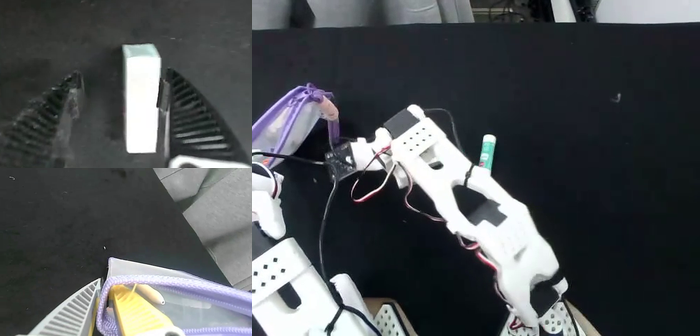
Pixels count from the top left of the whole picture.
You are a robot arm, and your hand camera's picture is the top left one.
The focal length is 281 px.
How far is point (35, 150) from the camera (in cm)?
9.0
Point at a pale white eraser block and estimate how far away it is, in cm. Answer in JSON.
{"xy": [141, 98], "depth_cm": 14.5}
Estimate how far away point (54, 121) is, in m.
0.103
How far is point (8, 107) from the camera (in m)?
0.162
